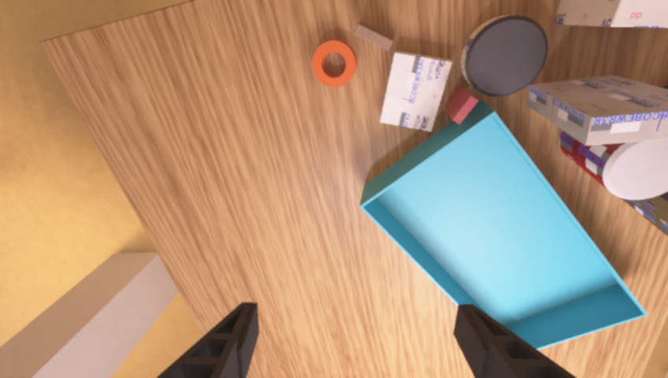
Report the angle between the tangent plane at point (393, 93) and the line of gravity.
approximately 90 deg
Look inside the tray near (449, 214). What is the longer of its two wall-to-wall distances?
approximately 379 millimeters
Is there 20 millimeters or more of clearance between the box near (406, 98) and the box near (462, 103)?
no
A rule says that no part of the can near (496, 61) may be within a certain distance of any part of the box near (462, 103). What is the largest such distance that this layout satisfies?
approximately 5 millimeters
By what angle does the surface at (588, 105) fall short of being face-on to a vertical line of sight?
approximately 90 deg
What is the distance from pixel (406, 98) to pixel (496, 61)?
approximately 105 millimeters
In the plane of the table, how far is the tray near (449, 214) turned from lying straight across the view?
approximately 46 deg
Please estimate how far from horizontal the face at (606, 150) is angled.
approximately 90 deg
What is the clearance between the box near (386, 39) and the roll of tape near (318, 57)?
approximately 20 millimeters
